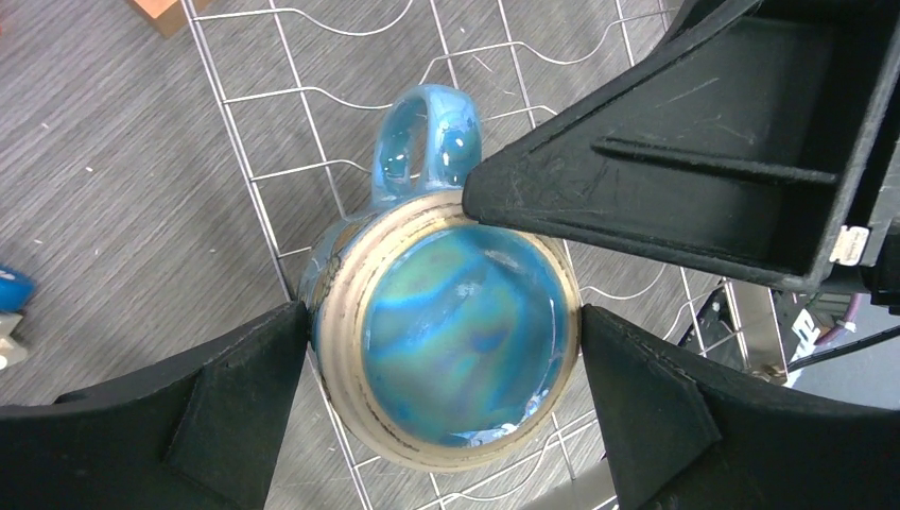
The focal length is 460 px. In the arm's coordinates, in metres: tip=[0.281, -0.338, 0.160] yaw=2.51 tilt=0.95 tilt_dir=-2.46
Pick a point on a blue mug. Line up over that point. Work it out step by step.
Blue mug: at (438, 294)
Spot straight below the gripper: (442, 312)
Error right in the image ~ -0.008 m
Error up in the image ~ 0.007 m
Image right, in the arm's axes = (cos(yaw), sin(yaw)) = (cos(2.51), sin(2.51)) = (-0.807, 0.590)
Image up, in the arm's axes = (-sin(yaw), cos(yaw)) = (-0.590, -0.807)
Move = error right * image right + error up * image up = -0.008 * (-0.807, 0.590) + 0.007 * (-0.590, -0.807) = (0.002, -0.010) m
Goal = tip + move = (0.281, -0.338) + (0.002, -0.010) = (0.283, -0.348) m
Distance to move = sqrt(0.002**2 + (-0.010)**2) = 0.010 m
Lined up to begin with (within 0.02 m)? 0.010 < 0.02, so yes
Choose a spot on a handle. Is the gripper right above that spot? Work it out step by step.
Handle: at (435, 106)
Spot straight below the gripper: (442, 312)
Error right in the image ~ -0.003 m
Error up in the image ~ 0.066 m
Image right, in the arm's axes = (cos(yaw), sin(yaw)) = (cos(2.51), sin(2.51)) = (-0.807, 0.590)
Image up, in the arm's axes = (-sin(yaw), cos(yaw)) = (-0.590, -0.807)
Move = error right * image right + error up * image up = -0.003 * (-0.807, 0.590) + 0.066 * (-0.590, -0.807) = (-0.037, -0.055) m
Goal = tip + move = (0.281, -0.338) + (-0.037, -0.055) = (0.244, -0.393) m
Distance to move = sqrt((-0.037)**2 + (-0.055)**2) = 0.066 m
Lined up (within 0.02 m)? 0.066 >= 0.02, so no
